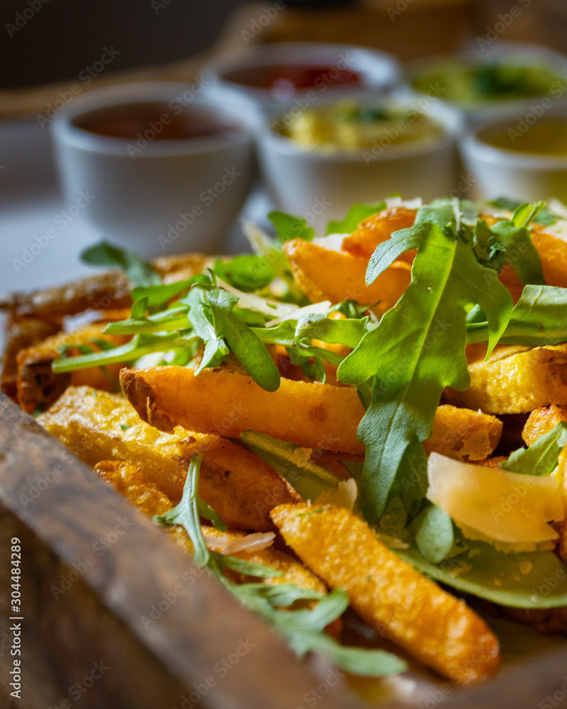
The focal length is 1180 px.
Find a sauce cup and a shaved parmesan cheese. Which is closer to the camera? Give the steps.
Sauce cup: at (156, 166), depth ≈ 39.9 cm
Shaved parmesan cheese: at (495, 503), depth ≈ 22.8 cm
Comparison: 22.8 < 39.9
Answer: shaved parmesan cheese
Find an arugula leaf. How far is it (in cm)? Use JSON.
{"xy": [419, 352], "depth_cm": 24.4}
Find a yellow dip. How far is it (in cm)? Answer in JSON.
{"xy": [358, 127], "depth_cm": 44.9}
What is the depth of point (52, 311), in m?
0.303
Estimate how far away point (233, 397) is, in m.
0.241
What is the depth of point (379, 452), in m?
0.236
